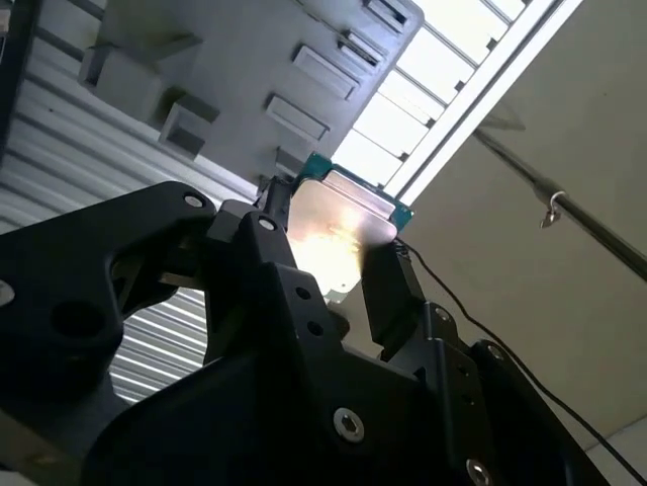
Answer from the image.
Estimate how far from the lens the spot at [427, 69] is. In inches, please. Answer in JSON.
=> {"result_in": 13.8}
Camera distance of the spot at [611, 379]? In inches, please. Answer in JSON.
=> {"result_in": 74.8}
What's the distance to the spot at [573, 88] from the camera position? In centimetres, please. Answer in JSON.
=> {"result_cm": 118.6}
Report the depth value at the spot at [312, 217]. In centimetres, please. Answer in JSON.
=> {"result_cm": 14.3}
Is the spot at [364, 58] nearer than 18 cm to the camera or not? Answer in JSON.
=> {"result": false}
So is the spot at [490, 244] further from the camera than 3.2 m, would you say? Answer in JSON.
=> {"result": false}
